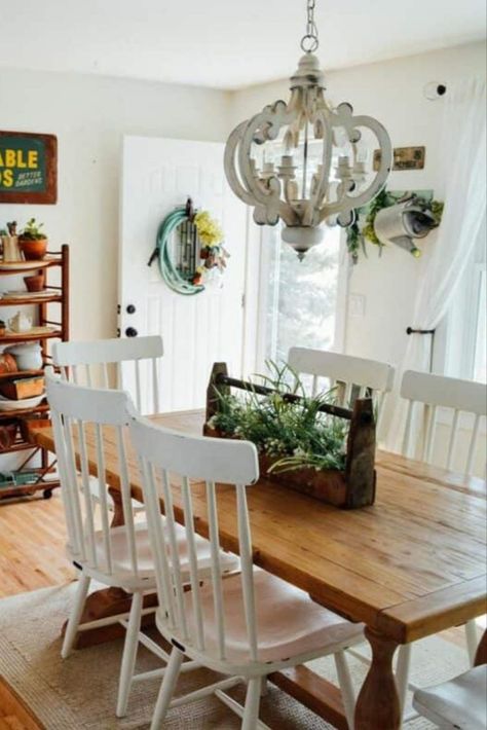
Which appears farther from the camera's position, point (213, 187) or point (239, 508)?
point (213, 187)

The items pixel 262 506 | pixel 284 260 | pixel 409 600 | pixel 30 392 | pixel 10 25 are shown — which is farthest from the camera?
pixel 284 260

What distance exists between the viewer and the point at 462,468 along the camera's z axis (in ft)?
13.2

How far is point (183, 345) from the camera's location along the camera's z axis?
5.28m

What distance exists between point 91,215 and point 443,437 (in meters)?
2.45

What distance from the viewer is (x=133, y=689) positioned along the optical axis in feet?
9.05

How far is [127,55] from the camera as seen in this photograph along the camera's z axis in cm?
428

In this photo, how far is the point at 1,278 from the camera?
4.70m

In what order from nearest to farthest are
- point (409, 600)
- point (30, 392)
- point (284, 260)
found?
point (409, 600)
point (30, 392)
point (284, 260)

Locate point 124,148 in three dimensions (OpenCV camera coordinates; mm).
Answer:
(-688, -1255, 4840)

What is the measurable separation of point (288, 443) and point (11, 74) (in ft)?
10.6

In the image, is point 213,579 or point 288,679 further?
point 288,679

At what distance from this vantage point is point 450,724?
177cm

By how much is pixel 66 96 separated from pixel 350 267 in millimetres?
1924

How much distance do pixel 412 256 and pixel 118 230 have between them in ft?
6.02

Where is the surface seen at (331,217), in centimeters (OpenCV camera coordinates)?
(24, -41, 229)

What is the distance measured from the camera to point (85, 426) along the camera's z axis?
3.05m

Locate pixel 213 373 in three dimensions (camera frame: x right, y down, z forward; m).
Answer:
(-0.10, 0.03, 2.79)

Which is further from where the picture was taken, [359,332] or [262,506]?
[359,332]

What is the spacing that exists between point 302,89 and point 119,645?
204 cm

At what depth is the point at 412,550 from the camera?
6.51ft

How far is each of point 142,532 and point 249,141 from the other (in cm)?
134

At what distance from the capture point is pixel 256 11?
338 cm
